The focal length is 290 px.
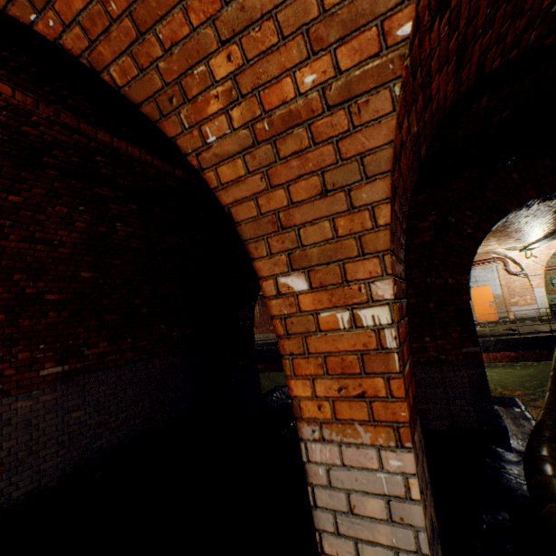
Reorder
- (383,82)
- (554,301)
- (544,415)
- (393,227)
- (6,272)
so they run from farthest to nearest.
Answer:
(554,301) > (544,415) > (6,272) > (393,227) > (383,82)

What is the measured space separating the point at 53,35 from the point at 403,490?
2379mm

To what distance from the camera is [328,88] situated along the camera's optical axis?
1.05m

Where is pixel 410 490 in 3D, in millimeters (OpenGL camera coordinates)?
(493, -791, -1080)

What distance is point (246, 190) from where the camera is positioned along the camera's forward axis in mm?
1304

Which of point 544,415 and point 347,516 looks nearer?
point 347,516

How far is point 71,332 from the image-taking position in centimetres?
458

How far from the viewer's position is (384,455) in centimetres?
113

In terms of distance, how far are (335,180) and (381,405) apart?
90cm

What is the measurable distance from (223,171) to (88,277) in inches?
172

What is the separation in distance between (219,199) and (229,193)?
0.06 m

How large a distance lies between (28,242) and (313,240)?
428 centimetres

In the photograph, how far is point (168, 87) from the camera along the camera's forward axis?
1251mm

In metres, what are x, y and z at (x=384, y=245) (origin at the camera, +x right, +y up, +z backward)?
(0.41, 0.12, -1.10)

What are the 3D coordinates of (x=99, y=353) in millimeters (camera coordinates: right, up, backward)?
(-3058, -1291, -4930)

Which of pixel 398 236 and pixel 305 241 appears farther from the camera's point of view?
pixel 398 236

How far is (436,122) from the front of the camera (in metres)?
1.75

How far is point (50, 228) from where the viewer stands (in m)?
3.86

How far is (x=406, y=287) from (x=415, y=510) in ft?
16.2

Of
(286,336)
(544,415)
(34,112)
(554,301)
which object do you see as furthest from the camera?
(554,301)

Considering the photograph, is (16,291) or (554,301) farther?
(554,301)

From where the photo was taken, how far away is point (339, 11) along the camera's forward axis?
0.95 meters

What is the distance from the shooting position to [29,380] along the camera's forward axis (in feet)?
13.3
